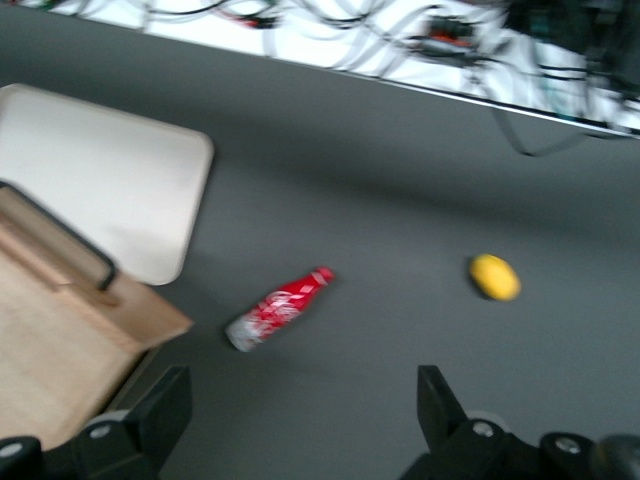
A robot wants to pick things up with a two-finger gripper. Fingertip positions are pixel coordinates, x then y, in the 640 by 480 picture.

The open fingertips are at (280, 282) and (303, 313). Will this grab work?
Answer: Yes

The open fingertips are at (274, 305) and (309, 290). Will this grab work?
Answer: No

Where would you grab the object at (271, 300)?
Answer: [[269, 287], [296, 322]]

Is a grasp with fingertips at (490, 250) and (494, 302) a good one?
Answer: Yes

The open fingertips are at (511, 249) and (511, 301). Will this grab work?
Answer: No

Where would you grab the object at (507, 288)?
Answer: [[477, 298], [504, 254]]

